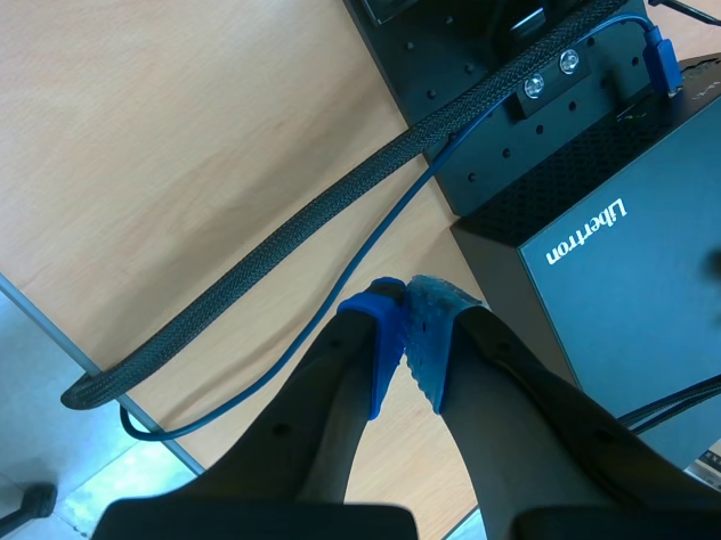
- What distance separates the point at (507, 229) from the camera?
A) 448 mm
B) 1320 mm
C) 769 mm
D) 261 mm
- D) 261 mm
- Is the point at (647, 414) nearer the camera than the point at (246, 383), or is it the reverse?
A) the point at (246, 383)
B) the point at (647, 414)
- B) the point at (647, 414)
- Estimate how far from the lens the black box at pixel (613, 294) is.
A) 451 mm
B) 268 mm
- B) 268 mm
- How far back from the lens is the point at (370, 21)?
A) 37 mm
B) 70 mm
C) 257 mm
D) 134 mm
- C) 257 mm
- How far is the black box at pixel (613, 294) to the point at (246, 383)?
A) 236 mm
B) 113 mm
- A) 236 mm
